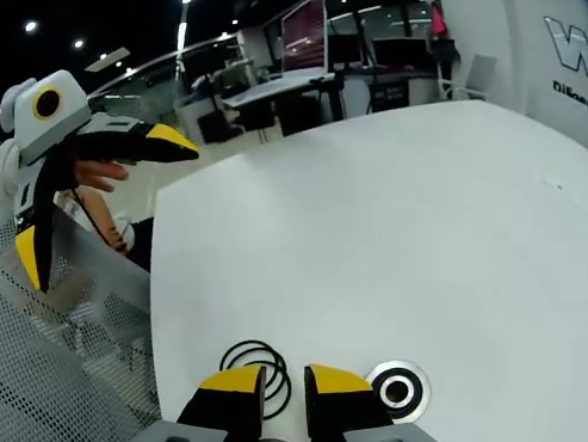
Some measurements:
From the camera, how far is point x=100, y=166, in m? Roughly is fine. 0.20
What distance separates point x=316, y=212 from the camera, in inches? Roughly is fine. 11
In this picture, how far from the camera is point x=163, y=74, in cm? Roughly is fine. 391
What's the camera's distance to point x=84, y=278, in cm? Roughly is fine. 18
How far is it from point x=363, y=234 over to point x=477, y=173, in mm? 232
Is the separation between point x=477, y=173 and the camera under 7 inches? No
